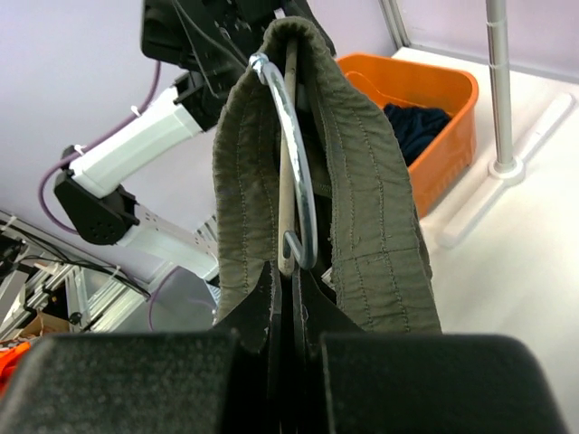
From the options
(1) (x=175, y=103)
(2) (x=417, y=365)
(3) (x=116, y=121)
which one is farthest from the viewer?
(3) (x=116, y=121)

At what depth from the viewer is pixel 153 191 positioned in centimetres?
88.8

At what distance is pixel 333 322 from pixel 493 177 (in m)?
0.674

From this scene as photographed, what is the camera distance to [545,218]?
1.904ft

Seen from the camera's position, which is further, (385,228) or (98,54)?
(98,54)

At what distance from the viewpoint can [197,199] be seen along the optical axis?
3.178ft

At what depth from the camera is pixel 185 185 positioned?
927mm

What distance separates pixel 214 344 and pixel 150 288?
1046 millimetres

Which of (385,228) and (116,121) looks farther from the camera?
(116,121)

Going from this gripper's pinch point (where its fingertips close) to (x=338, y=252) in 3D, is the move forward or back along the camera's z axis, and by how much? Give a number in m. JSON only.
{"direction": "forward", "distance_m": 0.036}

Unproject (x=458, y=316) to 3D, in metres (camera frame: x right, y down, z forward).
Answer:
(0.267, 0.154, 0.569)

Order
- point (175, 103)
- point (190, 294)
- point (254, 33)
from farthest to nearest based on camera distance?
point (190, 294), point (175, 103), point (254, 33)

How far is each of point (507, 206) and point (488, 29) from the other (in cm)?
31.5

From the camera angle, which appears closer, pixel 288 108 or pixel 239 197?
pixel 288 108

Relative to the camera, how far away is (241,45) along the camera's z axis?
360mm

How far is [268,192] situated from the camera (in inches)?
7.52

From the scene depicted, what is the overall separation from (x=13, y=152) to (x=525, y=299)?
0.944m

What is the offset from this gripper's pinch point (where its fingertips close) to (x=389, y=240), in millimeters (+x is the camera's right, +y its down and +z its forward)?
(52, -9, 35)

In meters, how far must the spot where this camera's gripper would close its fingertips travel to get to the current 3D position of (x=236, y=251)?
0.051

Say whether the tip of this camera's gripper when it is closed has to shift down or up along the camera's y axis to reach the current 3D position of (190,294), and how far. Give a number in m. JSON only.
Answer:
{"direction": "down", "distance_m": 0.169}

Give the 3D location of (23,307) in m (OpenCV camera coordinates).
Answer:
(-0.998, 0.323, 1.298)

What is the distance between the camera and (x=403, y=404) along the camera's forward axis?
0.097ft

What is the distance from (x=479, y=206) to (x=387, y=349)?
0.681 m

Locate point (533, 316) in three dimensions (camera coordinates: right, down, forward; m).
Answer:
(0.355, 0.142, 0.518)

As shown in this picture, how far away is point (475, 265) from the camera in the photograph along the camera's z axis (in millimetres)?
596

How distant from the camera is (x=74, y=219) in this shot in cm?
50.7

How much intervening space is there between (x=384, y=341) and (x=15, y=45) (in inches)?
31.99
